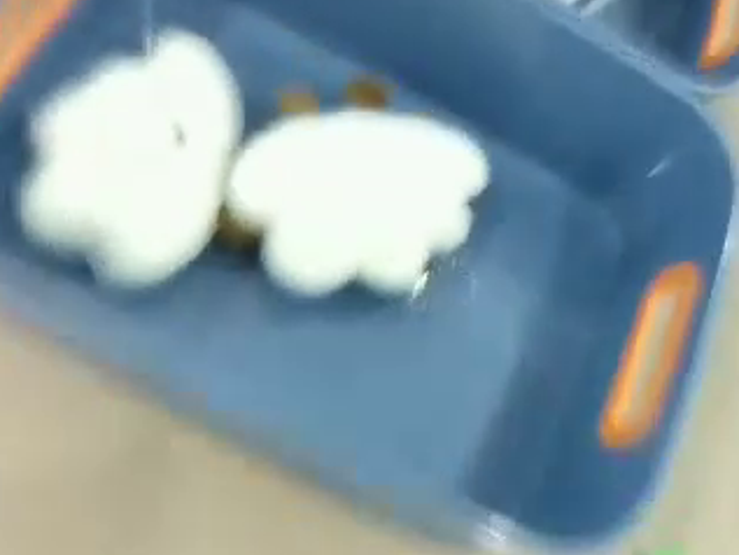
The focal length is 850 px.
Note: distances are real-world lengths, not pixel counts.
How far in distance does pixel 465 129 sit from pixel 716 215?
0.425ft

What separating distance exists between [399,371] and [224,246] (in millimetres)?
89

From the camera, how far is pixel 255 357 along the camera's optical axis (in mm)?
335

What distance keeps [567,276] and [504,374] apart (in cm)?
5.9

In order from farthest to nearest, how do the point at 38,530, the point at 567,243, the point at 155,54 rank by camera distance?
the point at 567,243, the point at 155,54, the point at 38,530

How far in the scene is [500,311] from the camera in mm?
368

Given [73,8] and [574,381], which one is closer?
[73,8]

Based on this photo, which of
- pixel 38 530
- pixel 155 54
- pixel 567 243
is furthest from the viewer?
pixel 567 243

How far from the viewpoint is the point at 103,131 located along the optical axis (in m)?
0.307

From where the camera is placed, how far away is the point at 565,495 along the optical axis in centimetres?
30.9

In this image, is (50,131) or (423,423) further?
(423,423)

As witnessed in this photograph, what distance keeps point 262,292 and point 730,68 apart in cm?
22.8

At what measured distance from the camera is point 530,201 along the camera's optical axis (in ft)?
1.280

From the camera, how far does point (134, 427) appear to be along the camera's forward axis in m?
0.318

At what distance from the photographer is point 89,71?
0.358 meters

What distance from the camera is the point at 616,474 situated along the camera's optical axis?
0.921 ft

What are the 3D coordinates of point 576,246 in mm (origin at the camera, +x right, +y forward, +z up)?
(97, 389, 16)

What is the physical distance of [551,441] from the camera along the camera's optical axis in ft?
1.149

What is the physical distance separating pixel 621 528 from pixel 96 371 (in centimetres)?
20.5

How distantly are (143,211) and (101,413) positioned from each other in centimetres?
8.1

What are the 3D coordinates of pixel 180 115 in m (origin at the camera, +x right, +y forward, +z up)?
(-0.073, 0.318, 0.063)

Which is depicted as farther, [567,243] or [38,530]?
[567,243]

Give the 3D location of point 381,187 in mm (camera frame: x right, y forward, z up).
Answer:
(4, 324, 35)
